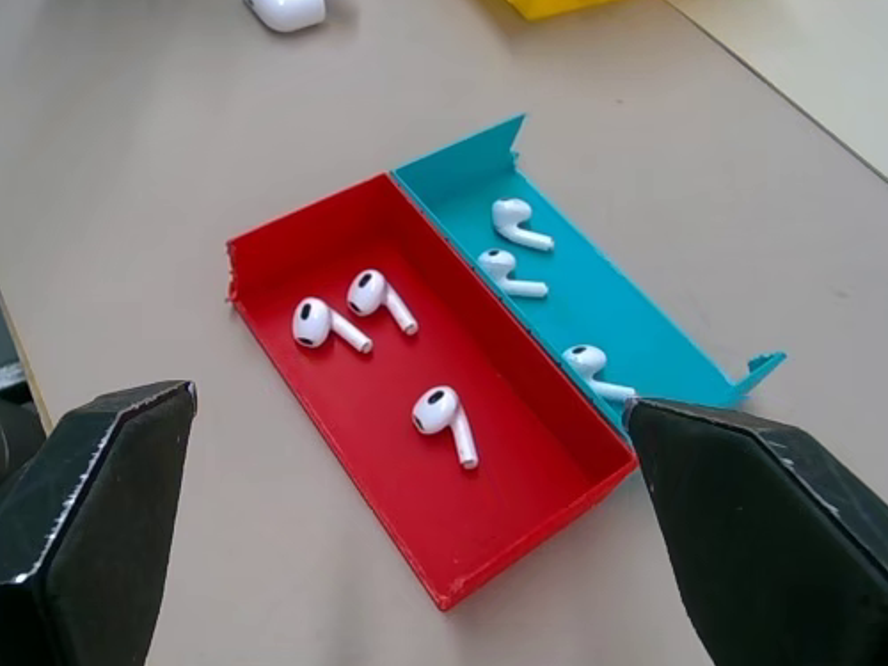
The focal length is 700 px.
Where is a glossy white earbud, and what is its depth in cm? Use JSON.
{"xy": [508, 212], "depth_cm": 30.4}
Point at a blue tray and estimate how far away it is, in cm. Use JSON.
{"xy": [595, 306], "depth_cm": 29.0}
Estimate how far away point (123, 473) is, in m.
0.072
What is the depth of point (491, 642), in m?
0.215
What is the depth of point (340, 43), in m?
0.374
